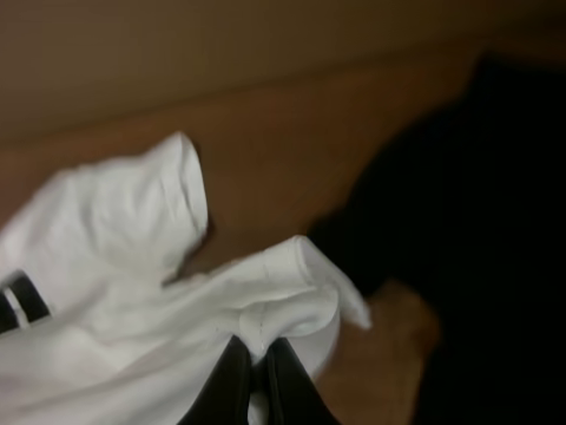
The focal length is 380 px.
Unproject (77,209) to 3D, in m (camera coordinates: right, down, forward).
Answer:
(-0.253, -0.004, 0.456)

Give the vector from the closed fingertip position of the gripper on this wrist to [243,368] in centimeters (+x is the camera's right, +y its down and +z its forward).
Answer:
(-0.3, -0.5, -2.3)

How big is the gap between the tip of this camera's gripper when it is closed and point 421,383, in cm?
31.2

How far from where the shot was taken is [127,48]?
1.313 ft

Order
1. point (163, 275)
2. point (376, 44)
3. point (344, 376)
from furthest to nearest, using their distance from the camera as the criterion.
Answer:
point (376, 44), point (163, 275), point (344, 376)

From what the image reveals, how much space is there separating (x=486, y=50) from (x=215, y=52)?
32.4cm

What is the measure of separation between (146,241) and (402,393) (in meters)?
0.309

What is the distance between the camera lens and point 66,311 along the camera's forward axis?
40.9cm

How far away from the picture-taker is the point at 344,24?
1.375 feet

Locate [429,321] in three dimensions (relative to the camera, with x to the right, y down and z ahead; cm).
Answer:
(13.9, 10.4, 36.9)

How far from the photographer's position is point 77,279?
0.427 m

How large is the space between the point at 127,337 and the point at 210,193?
0.180 meters

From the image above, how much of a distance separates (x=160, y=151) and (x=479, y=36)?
417 mm

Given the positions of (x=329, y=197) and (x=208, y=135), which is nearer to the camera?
(x=329, y=197)

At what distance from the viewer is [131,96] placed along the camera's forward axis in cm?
46.7

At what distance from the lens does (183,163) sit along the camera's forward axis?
0.466 m

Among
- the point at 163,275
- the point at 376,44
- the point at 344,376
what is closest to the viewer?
the point at 344,376

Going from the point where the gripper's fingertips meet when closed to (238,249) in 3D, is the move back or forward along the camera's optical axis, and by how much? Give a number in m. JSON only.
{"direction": "forward", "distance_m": 0.326}

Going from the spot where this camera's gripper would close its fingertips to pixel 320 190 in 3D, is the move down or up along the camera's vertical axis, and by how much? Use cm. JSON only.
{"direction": "up", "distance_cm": 5.9}

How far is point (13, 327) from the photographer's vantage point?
0.395 metres

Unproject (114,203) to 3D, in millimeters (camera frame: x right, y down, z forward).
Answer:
(-206, -11, 457)

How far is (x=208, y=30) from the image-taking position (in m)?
0.396

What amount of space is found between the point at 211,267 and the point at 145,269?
76mm

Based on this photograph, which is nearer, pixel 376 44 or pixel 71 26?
pixel 71 26

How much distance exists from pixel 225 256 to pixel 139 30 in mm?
252

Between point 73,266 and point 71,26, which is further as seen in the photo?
point 73,266

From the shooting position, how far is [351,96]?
471 mm
